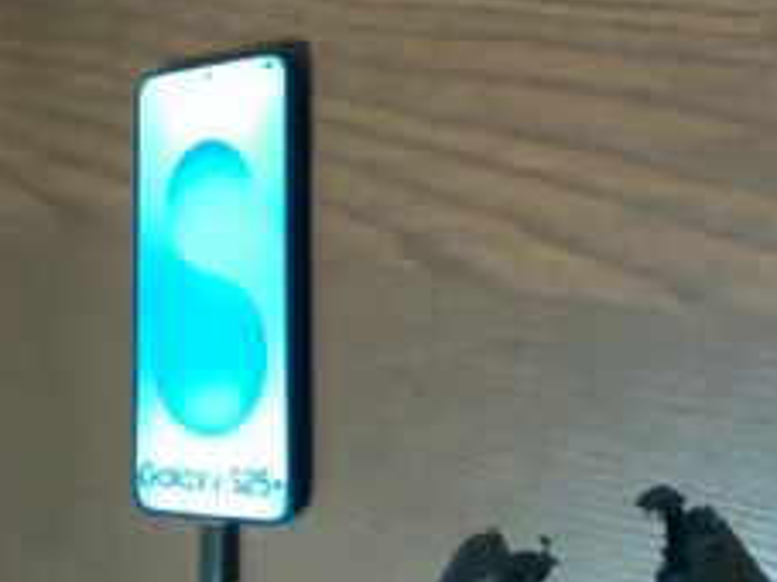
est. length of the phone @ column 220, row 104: 15.9 centimetres
